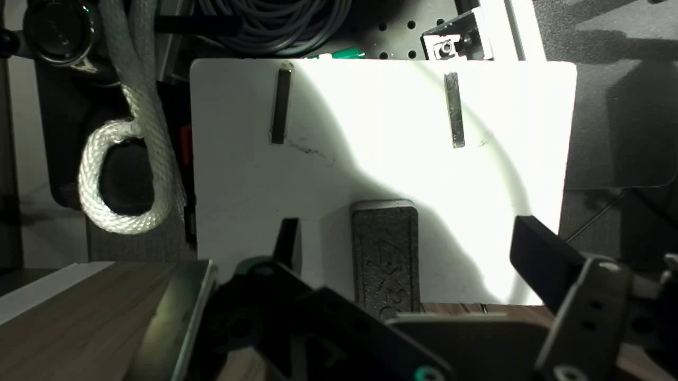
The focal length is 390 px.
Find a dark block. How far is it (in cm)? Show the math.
Location: (385, 253)
Opposite edges: (352, 261), (418, 259)
Size in pixels = sqrt((418 - 352)**2 + (261 - 259)**2) = 66 px
Real size ~ 5.0 cm
Distance = focal length * real size / size in pixels = 390 * 5.0 / 66 = 29.5 cm
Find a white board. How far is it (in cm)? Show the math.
Location: (254, 196)
Opposite edges: (194, 176), (564, 183)
Size in pixels = sqrt((564 - 194)**2 + (183 - 176)**2) = 370 px
Real size ~ 29.9 cm
Distance = focal length * real size / size in pixels = 390 * 29.9 / 370 = 31.5 cm
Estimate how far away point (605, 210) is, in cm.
118.2
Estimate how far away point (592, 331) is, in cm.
8.4
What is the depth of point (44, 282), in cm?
109.4
